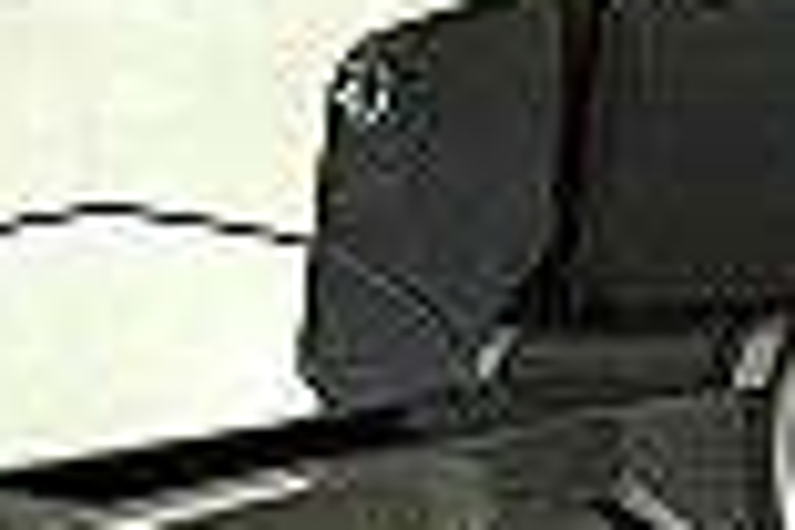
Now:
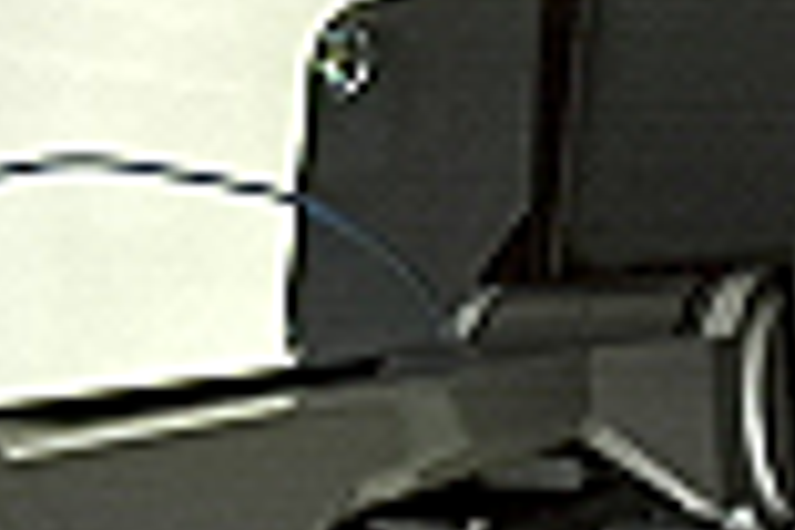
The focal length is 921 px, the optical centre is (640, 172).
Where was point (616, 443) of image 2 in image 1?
[648, 504]
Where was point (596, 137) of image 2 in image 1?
[619, 174]
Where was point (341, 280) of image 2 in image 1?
[358, 313]
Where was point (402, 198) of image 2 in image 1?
[422, 232]
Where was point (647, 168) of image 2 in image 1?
[670, 207]
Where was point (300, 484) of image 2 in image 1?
out of view
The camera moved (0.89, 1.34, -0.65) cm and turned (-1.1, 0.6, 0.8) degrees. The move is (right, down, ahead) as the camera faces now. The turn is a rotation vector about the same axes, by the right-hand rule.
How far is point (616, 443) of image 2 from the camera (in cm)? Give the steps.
Match in image 1: (648, 504)
Lens distortion: small
Without the rotation = (648, 504) rotated by (1.1, -0.6, -0.8) degrees = (643, 484)
Shift in y = 484 - 443 = 41 px
Pixels from centre = 484 - 172 = 312 px
Depth = (focal length * move down - pixels from centre * move ahead) / shift = (921 * 1.34 - 312 * (-0.65)) / 41 = (1234.14 - (-202.8)) / 41 = 1436.94 / 41 = 35.0 cm
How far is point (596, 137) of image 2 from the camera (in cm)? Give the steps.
Match in image 1: (619, 174)
Lens distortion: small
Without the rotation = (619, 174) rotated by (1.1, -0.6, -0.8) degrees = (609, 157)
Shift in y = 157 - 137 = 20 px
Pixels from centre = 157 - 172 = -15 px
Depth = (focal length * move down - pixels from centre * move ahead) / shift = (921 * 1.34 - (-15) * (-0.65)) / 20 = (1234.14 - 9.75) / 20 = 1224.39 / 20 = 61.2 cm
